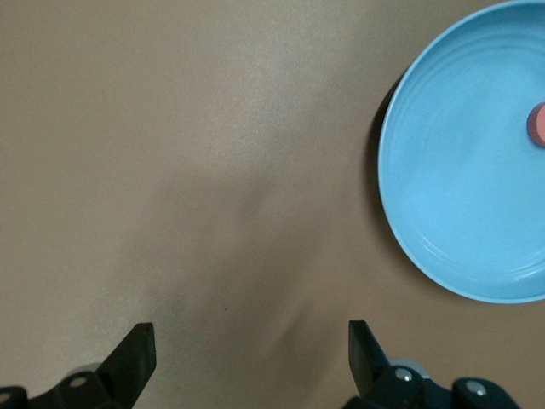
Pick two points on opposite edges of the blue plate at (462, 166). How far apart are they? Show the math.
Actual size ≈ 17.6 cm
Opposite edges: (461, 20), (461, 294)
Size in pixels = 294 - 20 = 274 px
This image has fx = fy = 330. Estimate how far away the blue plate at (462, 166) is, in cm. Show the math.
Distance from the camera = focal length × actual size / size in pixels = 330 × 17.6 / 274 = 21.2 cm
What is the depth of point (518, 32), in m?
0.219
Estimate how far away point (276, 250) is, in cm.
23.8
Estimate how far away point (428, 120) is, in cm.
22.9
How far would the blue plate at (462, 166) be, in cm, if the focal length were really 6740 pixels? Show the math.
Distance from the camera = focal length × actual size / size in pixels = 6740 × 17.6 / 274 = 432.9 cm
